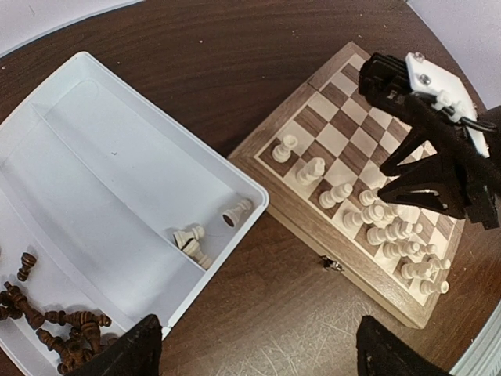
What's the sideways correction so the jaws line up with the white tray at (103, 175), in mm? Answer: left by 154 millimetres
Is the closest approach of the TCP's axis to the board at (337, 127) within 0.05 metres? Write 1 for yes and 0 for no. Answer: 0
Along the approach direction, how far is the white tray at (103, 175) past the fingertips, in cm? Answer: 15 centimetres
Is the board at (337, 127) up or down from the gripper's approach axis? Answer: up
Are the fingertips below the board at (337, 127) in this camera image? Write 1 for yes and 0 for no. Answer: 1
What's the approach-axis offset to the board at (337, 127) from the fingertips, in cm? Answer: 22 centimetres
